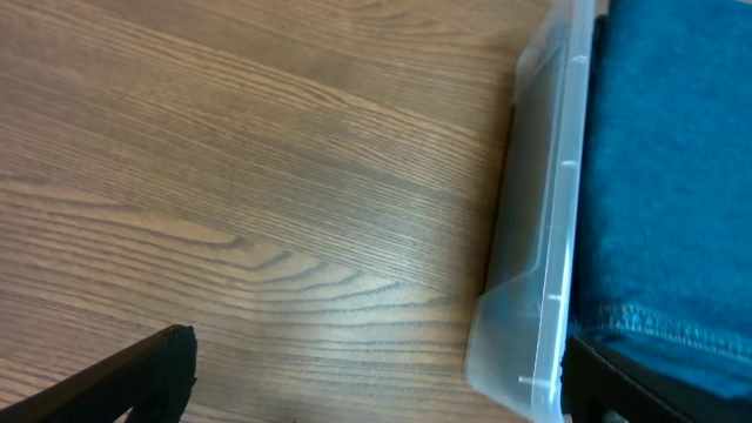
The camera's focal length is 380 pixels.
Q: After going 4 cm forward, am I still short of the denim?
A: Yes.
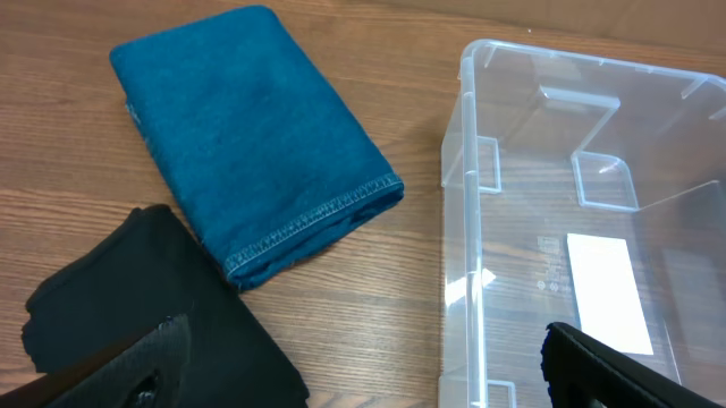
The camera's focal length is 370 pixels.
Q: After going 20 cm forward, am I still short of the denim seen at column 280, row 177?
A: Yes.
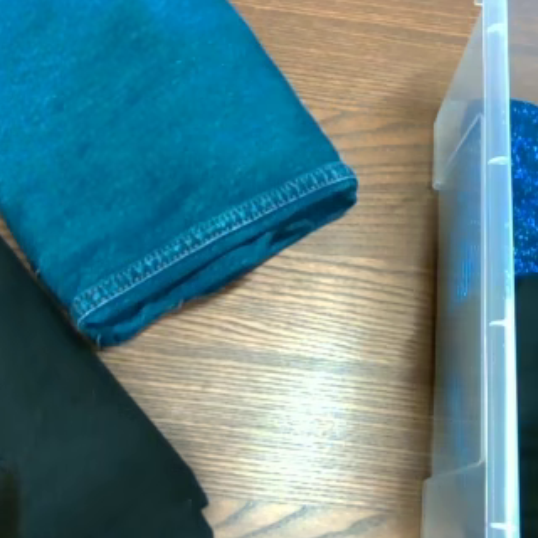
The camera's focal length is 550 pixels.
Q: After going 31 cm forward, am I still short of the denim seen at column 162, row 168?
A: No.
